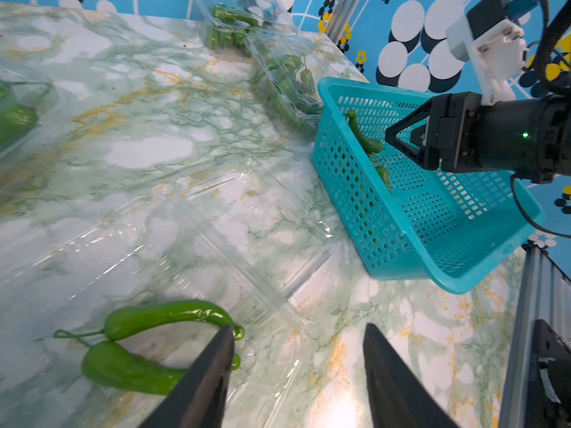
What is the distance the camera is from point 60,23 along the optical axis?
0.30 m

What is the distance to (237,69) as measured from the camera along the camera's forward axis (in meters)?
0.41

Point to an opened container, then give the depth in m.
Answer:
(200,237), 0.247 m

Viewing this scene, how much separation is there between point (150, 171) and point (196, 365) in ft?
0.77

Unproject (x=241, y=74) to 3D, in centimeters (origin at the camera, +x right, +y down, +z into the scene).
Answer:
(-7.6, -22.6, 40.5)

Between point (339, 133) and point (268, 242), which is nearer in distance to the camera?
point (339, 133)

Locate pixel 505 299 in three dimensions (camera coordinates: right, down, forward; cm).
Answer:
(37.0, 13.6, 39.9)

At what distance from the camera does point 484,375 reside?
308 mm

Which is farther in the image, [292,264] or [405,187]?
[405,187]

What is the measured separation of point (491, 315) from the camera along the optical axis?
0.37 m

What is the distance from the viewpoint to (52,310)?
182 millimetres

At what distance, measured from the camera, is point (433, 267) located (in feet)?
0.66

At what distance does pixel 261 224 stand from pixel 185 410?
0.22 m

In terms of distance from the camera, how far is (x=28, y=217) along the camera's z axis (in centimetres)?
20.0

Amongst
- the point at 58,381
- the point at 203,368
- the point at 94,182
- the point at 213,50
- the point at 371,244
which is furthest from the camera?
the point at 213,50

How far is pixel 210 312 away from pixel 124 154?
0.589 feet

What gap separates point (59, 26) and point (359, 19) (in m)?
0.67

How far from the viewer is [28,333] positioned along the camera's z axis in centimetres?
17.2
